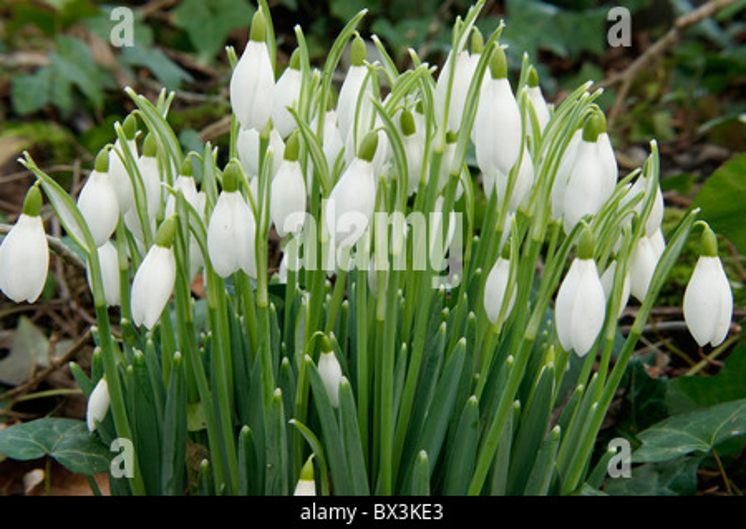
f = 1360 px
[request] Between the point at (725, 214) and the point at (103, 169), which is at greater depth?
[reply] the point at (725, 214)
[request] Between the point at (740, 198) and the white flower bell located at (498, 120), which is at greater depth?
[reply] the point at (740, 198)
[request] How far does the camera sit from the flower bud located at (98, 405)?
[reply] 0.33 m
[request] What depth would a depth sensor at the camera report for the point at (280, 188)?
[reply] 0.30 m
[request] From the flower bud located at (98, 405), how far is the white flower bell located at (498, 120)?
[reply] 0.12 m
